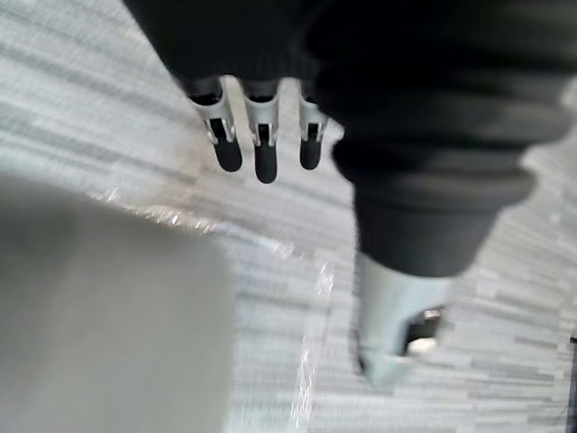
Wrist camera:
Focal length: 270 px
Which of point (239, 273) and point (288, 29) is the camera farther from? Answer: point (239, 273)
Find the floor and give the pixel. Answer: (91, 90)
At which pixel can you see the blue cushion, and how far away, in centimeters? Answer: no blue cushion in view
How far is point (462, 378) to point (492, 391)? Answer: 17.0 centimetres
